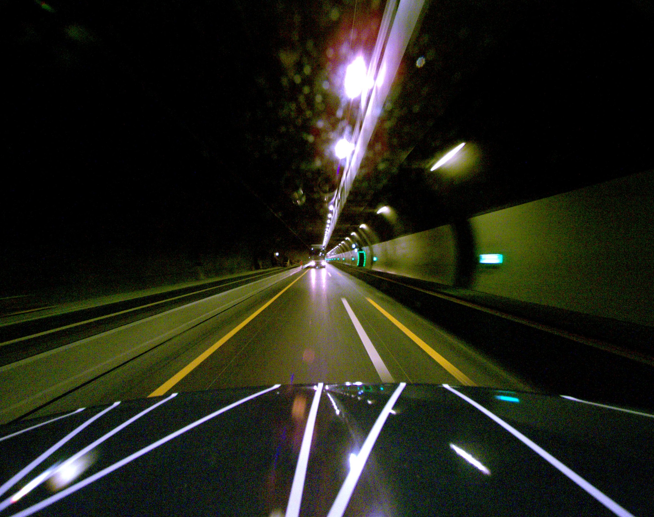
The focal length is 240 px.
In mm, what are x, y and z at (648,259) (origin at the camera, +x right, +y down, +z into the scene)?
(6233, 20, 4878)

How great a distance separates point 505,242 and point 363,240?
81.8 ft

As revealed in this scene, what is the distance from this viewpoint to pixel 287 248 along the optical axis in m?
65.9

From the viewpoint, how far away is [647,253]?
4.87m

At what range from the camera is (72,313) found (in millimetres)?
8333

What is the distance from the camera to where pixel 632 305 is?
5.06 meters

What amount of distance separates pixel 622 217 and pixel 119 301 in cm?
1631

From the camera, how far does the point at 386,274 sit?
22.4 meters

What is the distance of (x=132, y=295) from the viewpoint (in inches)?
475

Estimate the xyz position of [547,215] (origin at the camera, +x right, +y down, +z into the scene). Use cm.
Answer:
(600, -117, 679)

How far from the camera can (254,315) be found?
7.42 m

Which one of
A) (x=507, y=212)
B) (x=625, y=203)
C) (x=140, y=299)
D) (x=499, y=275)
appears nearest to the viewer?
(x=625, y=203)

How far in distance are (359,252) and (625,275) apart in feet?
117

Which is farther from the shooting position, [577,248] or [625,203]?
[577,248]

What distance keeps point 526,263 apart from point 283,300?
840 centimetres

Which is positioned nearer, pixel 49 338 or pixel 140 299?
pixel 49 338

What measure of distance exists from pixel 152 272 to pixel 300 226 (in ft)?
111

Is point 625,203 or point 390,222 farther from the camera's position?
point 390,222

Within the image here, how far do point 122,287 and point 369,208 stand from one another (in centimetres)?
1739

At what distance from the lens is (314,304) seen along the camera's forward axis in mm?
8983

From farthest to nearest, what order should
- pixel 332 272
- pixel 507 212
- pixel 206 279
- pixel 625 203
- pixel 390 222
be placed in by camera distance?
pixel 332 272 > pixel 206 279 > pixel 390 222 > pixel 507 212 > pixel 625 203

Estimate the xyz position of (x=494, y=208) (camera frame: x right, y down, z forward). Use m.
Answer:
(5.76, -1.70, 8.53)

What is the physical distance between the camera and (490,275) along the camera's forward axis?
9.15 meters
